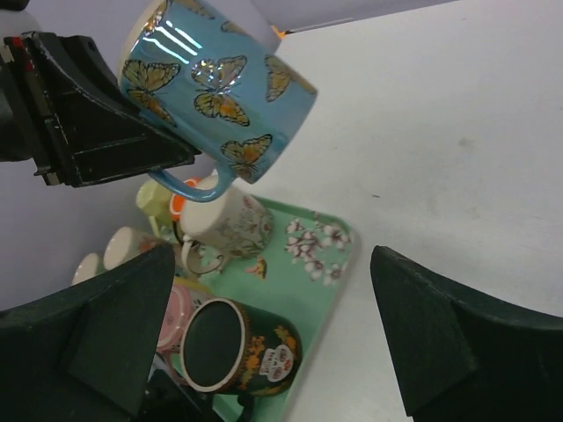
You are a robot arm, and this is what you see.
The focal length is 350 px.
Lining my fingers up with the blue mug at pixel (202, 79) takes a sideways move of 1.7 inches left.
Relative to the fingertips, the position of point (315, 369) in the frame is lower.
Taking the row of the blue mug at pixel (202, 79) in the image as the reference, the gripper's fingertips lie below it.
